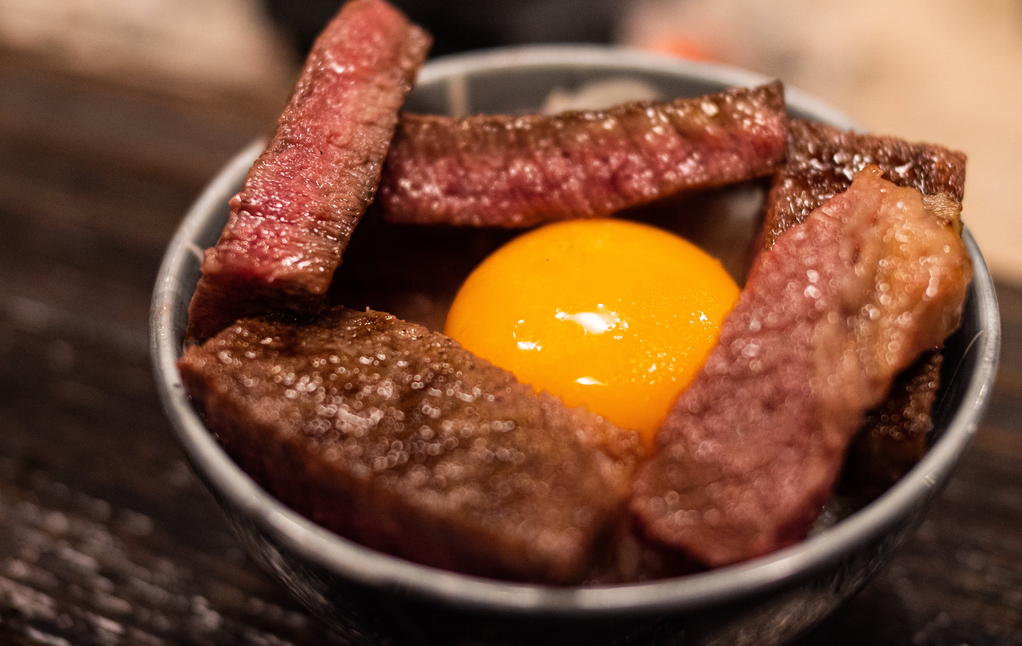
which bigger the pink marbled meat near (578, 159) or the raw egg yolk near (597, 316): the pink marbled meat
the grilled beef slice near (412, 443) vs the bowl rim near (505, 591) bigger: the bowl rim
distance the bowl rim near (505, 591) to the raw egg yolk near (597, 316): 5.6 centimetres
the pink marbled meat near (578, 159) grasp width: 1.8 centimetres
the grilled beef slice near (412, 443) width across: 2.8 centimetres
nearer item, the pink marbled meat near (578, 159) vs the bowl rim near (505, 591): the bowl rim
